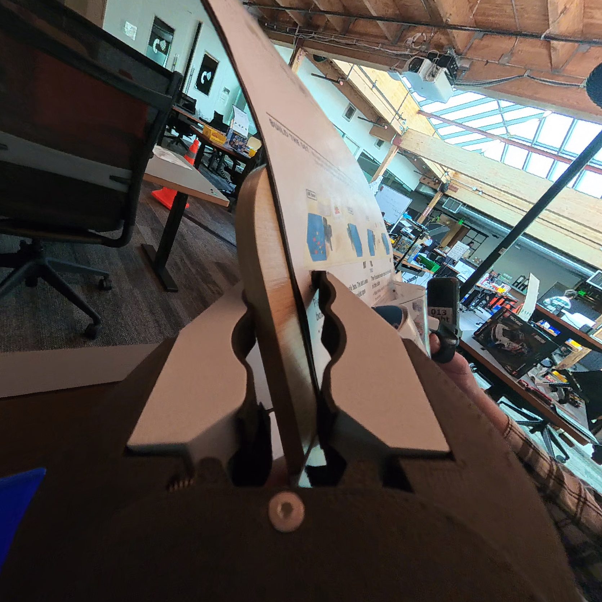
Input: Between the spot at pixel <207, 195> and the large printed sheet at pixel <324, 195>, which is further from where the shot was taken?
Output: I think the spot at pixel <207, 195>.
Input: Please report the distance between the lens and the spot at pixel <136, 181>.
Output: Depth: 106.4 centimetres.
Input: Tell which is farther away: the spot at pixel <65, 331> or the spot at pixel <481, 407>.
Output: That's the spot at pixel <65, 331>.
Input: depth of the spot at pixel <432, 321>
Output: I'd say 37.9 centimetres.
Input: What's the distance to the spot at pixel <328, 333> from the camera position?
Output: 10.7 centimetres from the camera.
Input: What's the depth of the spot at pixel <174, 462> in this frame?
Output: That's 5.8 centimetres.
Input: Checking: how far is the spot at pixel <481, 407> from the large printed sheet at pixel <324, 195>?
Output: Somewhere around 40.2 centimetres.
